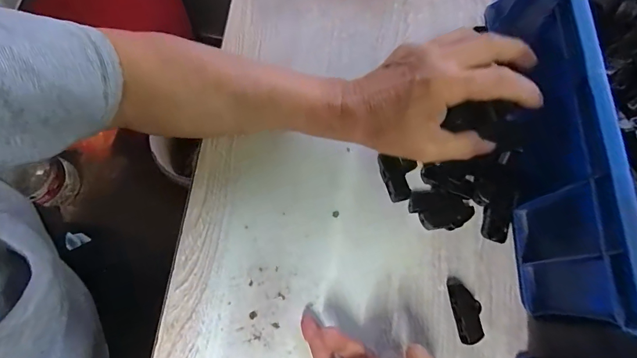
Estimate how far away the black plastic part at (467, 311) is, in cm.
31.5
